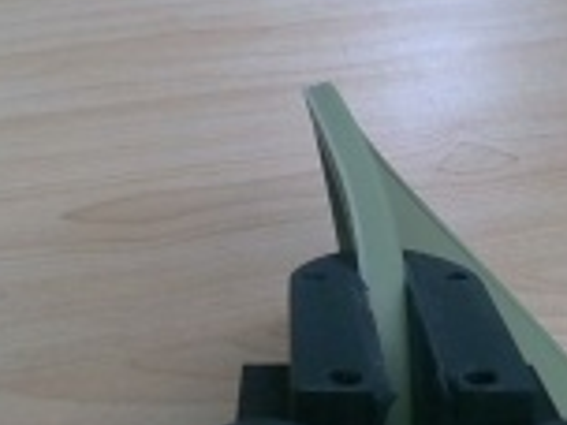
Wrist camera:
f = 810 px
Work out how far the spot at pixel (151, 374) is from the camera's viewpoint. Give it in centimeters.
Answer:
21.1 centimeters.
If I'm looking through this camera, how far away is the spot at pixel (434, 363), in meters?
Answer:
0.082 meters.
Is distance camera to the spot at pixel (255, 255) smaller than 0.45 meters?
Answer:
Yes.
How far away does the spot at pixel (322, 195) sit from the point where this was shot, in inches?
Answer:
10.4 inches.
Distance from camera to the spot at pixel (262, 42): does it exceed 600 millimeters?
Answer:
No.
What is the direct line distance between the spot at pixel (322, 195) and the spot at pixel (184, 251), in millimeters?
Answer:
51 millimeters.
